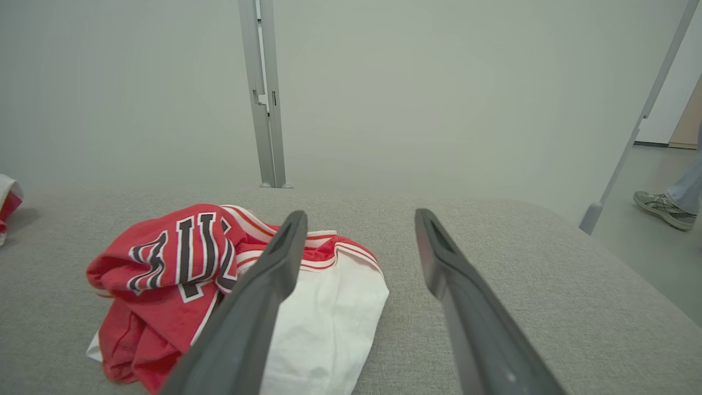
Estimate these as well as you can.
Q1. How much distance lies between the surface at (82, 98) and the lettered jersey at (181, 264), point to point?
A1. 883 mm.

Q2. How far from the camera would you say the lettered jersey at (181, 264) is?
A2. 173 mm.

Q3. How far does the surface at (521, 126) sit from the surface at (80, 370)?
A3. 886 mm.

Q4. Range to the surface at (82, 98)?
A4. 709 mm.

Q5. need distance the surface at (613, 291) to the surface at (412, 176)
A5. 525 mm.

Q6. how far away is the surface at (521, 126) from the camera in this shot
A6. 700 mm.

